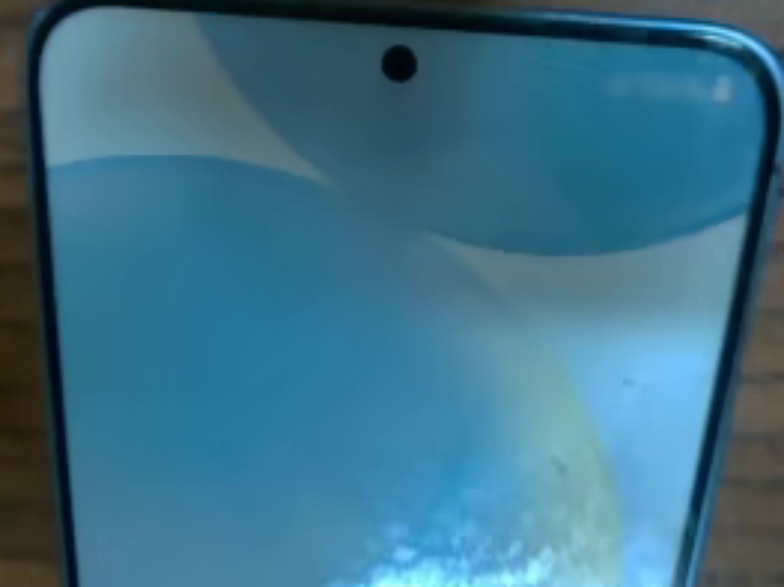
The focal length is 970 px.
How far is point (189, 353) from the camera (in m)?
0.112
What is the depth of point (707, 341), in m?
0.110
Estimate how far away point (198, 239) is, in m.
0.106
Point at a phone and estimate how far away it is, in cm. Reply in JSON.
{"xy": [403, 213], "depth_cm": 10.4}
